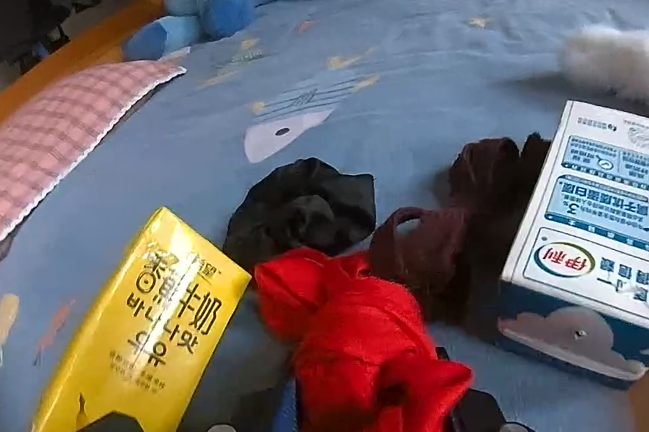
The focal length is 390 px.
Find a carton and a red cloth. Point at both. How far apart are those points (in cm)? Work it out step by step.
Carton: pixel (588, 288), depth ≈ 8.9 cm
Red cloth: pixel (380, 394), depth ≈ 9.3 cm
Difference across the image ≈ 6.0 cm
Depth difference = 9.3 - 8.9 = 0.4 cm
Straight-line distance = sqrt(difference across the image^2 + depth difference^2) = sqrt(6.0^2 + 0.4^2) = 6.0 cm
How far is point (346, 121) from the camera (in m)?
0.266
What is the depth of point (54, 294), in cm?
24.2
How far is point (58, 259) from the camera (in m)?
0.276
